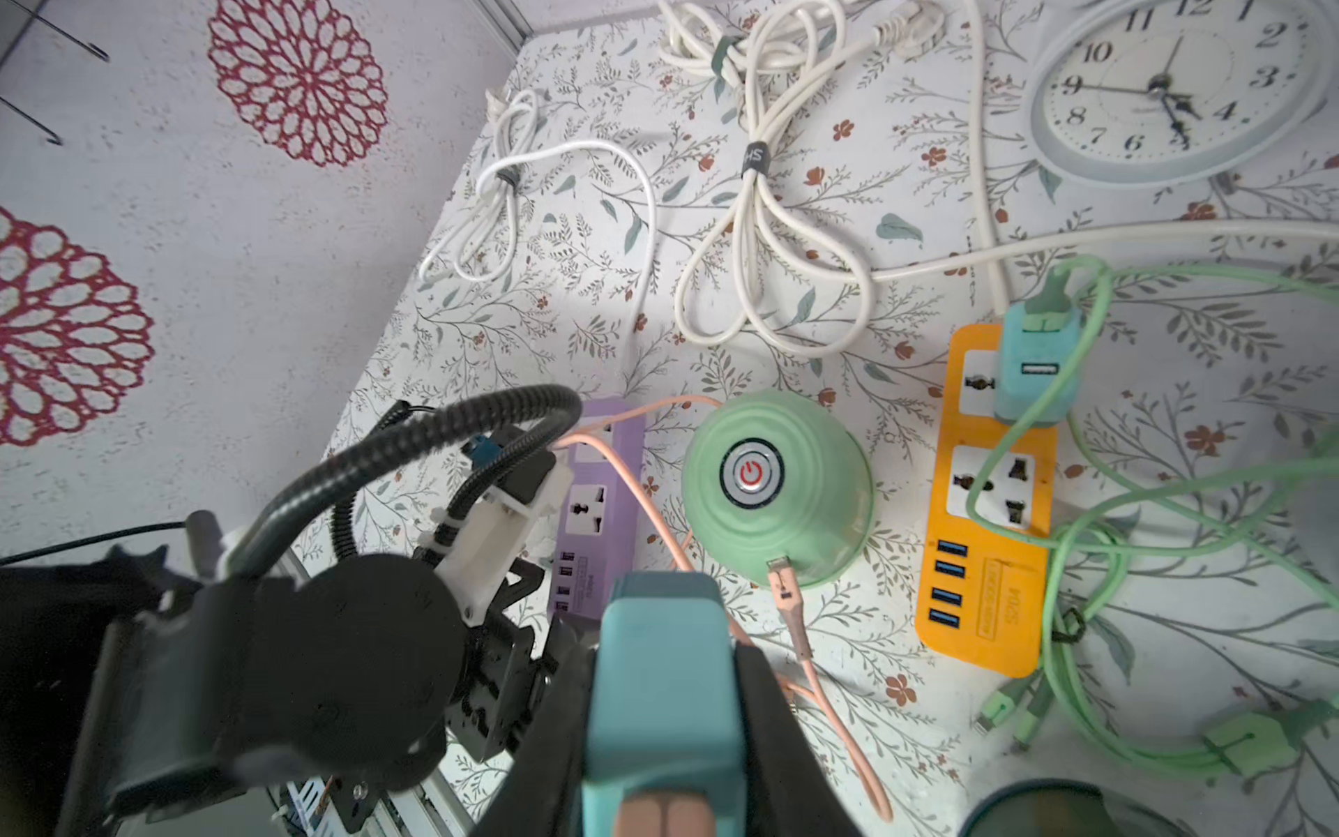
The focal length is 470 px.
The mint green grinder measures 0.085 m across.
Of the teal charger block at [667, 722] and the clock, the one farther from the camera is the clock.
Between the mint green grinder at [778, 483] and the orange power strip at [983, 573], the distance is 0.115 m.
